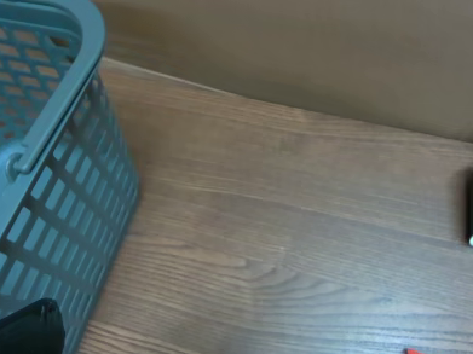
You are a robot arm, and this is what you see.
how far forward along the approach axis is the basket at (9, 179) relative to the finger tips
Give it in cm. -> 17.1 centimeters
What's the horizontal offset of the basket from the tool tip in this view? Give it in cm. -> left: 17.6 centimeters
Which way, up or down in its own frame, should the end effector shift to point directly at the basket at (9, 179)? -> down
